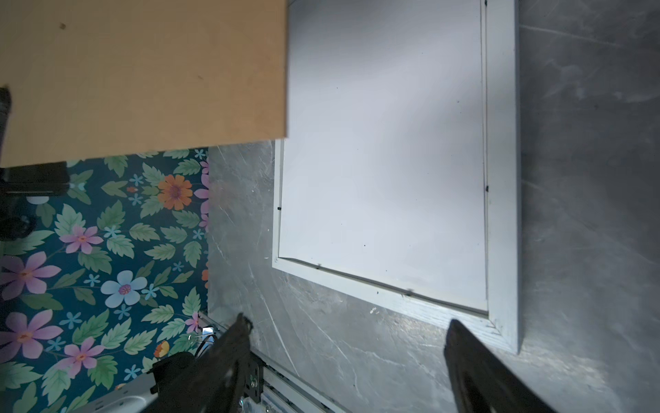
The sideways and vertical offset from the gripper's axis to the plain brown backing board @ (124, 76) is 0.119 m left and 0.087 m up.
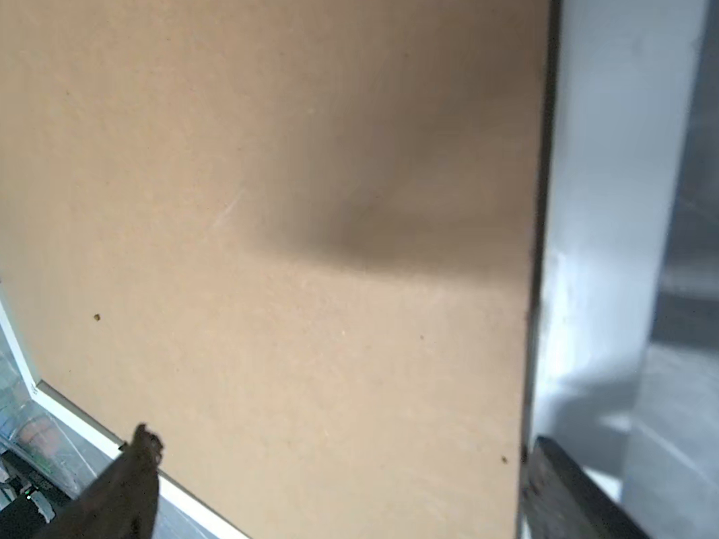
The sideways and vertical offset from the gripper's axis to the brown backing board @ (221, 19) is 0.028 m left and 0.076 m up.
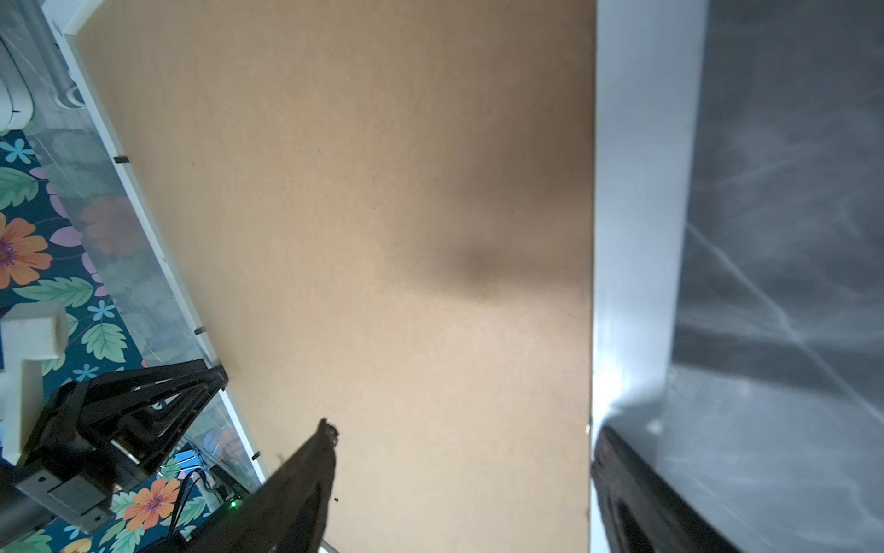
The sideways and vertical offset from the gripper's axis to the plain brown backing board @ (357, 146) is 0.036 m left and 0.074 m up.
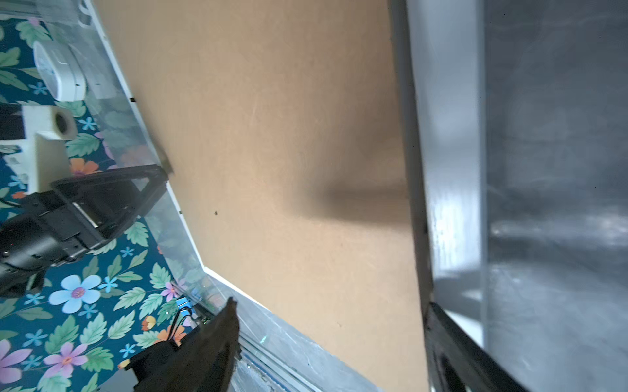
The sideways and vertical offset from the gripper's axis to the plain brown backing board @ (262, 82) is 0.030 m left and 0.083 m up.
